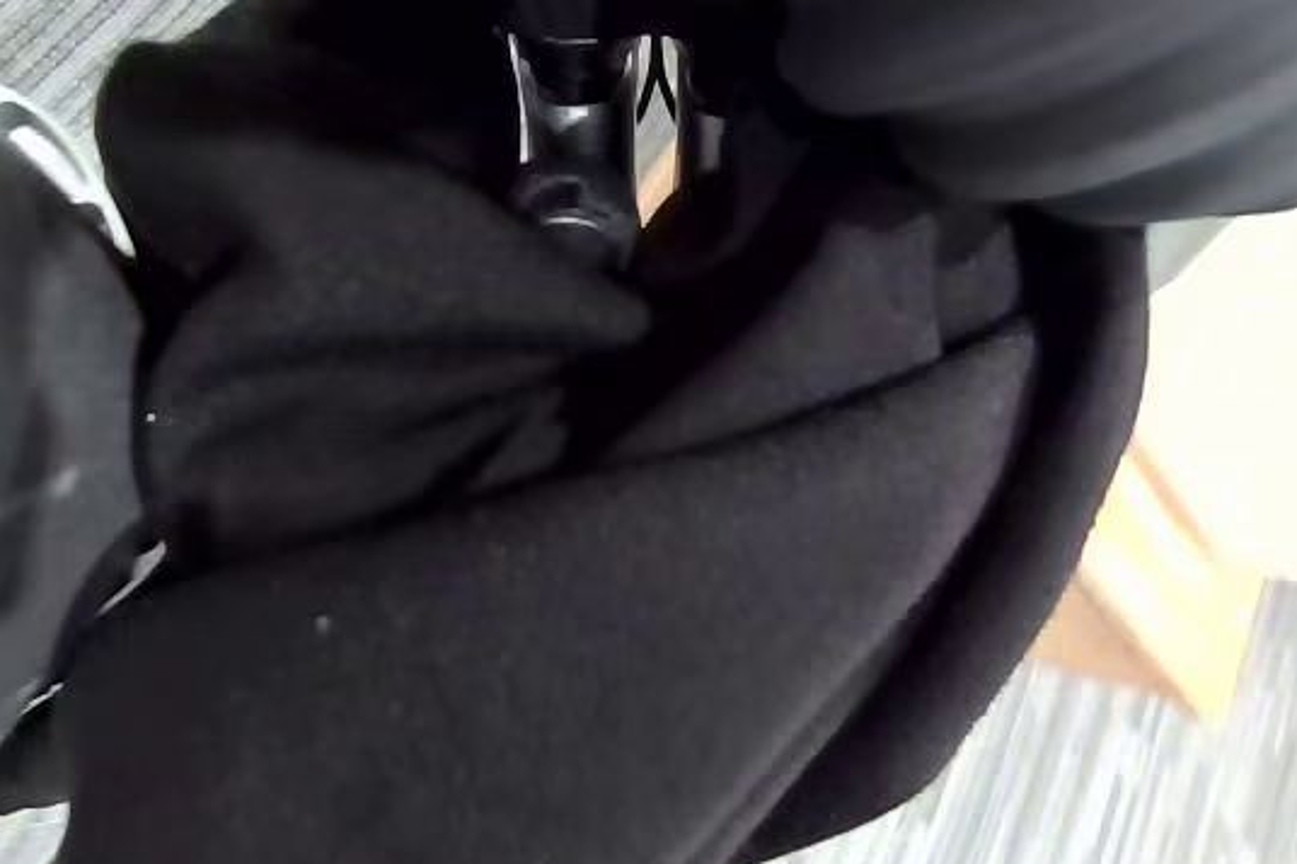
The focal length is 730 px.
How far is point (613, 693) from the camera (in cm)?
6.1
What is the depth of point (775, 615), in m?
0.064
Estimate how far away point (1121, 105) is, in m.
0.056
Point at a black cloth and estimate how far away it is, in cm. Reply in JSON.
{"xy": [579, 589], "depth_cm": 6.1}
